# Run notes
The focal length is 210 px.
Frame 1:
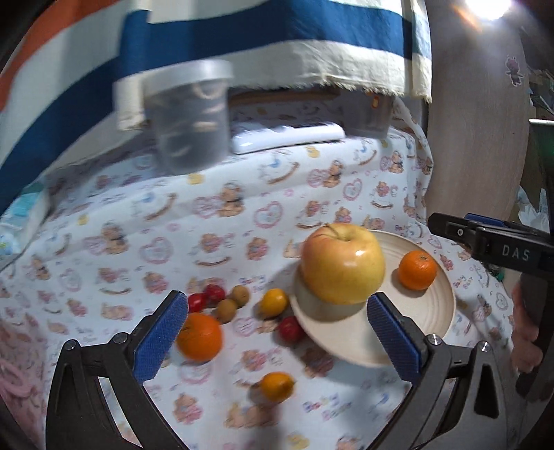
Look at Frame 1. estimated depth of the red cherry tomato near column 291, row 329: 0.186 meters
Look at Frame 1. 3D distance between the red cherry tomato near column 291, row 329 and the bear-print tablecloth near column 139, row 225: 0.179 meters
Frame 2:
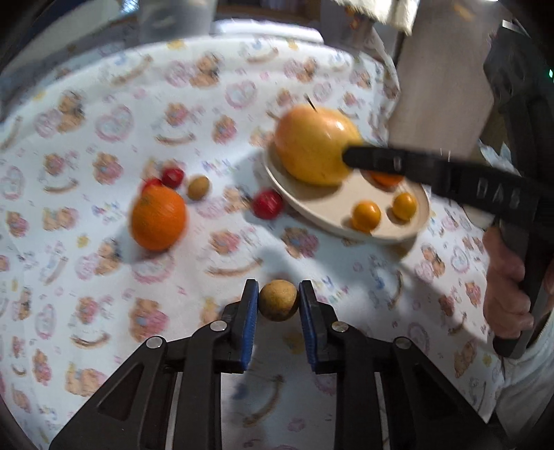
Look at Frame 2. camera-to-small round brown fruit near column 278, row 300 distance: 0.107 meters
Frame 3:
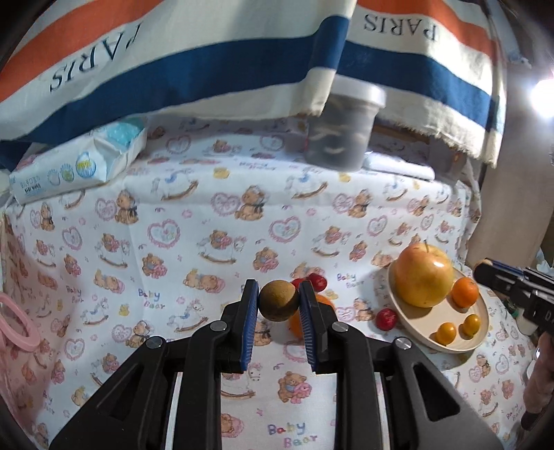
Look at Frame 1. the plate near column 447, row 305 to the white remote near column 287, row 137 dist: 0.266 meters
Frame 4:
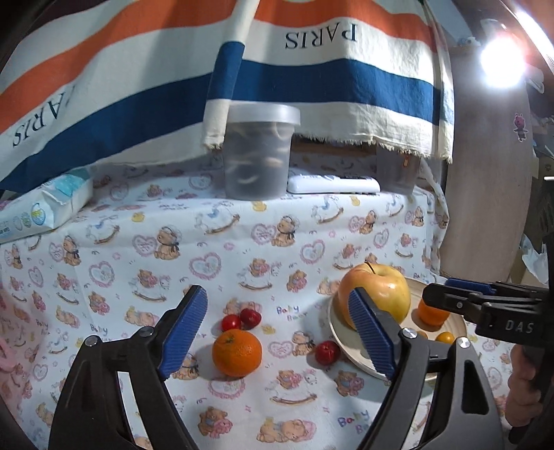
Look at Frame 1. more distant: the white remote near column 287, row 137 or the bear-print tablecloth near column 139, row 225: The white remote
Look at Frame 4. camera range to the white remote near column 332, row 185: 0.270 meters
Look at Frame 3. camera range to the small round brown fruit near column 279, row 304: 0.108 meters
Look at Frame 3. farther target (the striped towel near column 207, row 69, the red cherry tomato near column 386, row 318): The red cherry tomato
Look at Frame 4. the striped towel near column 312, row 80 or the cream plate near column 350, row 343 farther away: The striped towel
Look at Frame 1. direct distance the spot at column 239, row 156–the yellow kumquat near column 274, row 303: 0.159 meters
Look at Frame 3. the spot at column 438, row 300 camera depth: 0.199 meters
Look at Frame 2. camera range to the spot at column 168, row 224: 0.137 meters
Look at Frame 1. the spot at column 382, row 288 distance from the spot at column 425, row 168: 0.252 meters
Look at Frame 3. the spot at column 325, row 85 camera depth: 0.158 meters
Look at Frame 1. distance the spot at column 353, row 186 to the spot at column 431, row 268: 0.155 meters
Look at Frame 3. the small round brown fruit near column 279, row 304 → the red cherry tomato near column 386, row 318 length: 0.169 meters
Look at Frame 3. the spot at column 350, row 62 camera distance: 0.224 meters
